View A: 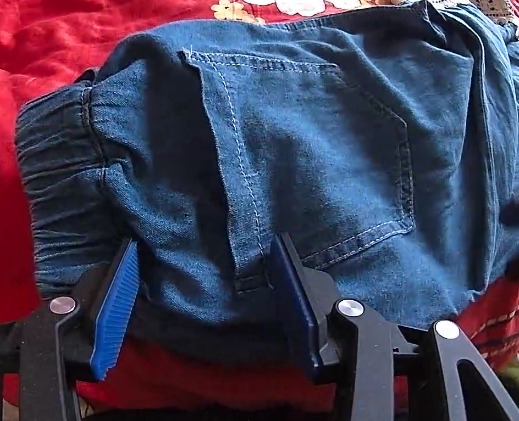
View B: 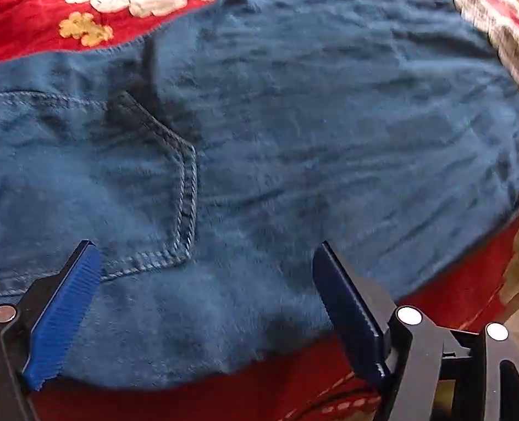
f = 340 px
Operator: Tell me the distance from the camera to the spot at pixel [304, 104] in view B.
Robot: 178 mm from the camera.
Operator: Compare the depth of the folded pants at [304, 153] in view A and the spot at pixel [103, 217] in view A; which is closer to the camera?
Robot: The closer one is the spot at pixel [103, 217] in view A.
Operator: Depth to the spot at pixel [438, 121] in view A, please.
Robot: Close to 168 mm.
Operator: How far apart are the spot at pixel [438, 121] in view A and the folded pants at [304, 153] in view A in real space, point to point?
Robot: Best guess: 92 mm.
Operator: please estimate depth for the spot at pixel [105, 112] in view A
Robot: It's about 109 mm away.
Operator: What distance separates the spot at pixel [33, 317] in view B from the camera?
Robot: The depth is 67 mm.
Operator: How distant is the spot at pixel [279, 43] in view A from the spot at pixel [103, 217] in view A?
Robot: Best guess: 134 mm.
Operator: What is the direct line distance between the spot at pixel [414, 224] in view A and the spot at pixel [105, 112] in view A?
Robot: Straight line: 145 mm.
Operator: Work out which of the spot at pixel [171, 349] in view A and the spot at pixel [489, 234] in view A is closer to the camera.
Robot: That would be the spot at pixel [171, 349] in view A.
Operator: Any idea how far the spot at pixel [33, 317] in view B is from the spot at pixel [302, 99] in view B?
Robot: Close to 163 mm.
